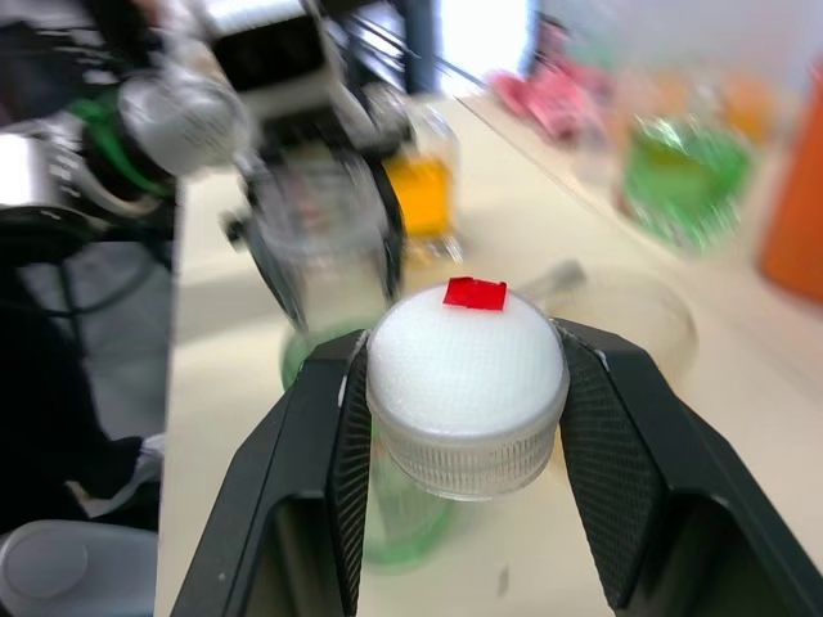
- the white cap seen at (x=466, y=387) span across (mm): 34
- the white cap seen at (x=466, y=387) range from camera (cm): 8.4
